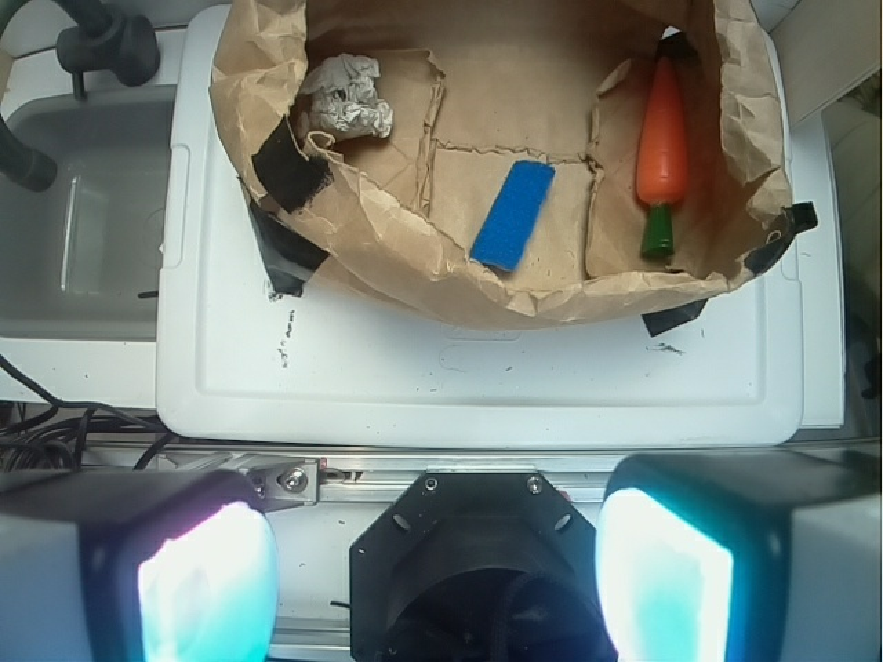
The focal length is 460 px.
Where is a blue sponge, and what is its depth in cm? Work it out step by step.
Location: (513, 213)
Opposite edges: (493, 203), (535, 224)
Apparent size = √((535 − 493)² + (224 − 203)²) = 47 px
Actual size ≈ 2.8 cm
Distance = focal length × actual size / apparent size = 460 × 2.8 / 47 = 27.4 cm
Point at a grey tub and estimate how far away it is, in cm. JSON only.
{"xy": [83, 221], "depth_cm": 32.1}
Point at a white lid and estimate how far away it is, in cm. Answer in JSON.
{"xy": [484, 374], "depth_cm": 27.8}
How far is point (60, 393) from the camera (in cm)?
28.7
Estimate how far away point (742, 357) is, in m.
0.279
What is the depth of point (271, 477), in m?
0.271
